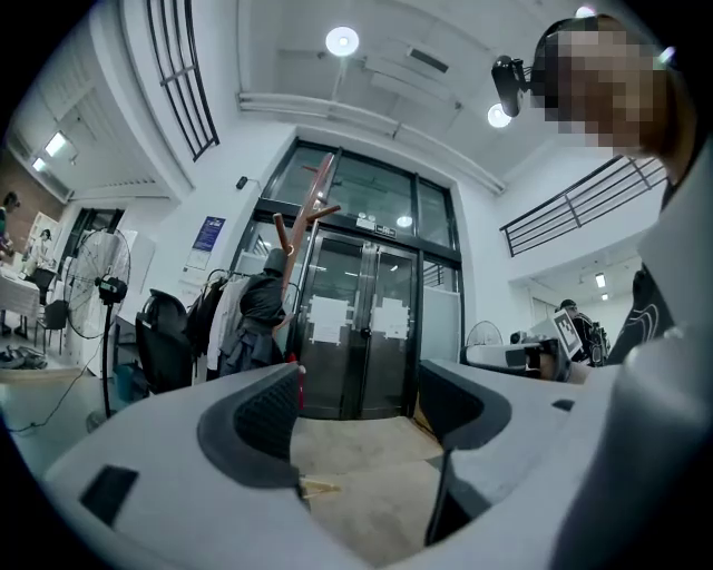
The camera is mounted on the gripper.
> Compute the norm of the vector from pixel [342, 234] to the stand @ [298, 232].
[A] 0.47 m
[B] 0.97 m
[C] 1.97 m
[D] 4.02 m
C
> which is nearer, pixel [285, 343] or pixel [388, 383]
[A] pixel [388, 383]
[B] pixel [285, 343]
B
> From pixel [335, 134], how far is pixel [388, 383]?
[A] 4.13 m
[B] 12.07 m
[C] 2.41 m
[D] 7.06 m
A
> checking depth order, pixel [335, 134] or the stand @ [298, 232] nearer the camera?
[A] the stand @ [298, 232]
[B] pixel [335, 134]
A
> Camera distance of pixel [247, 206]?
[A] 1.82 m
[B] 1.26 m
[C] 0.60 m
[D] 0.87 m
A
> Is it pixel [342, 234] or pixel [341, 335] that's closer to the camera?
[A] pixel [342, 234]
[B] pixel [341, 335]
B
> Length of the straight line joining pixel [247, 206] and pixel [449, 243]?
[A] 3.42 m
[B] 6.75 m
A
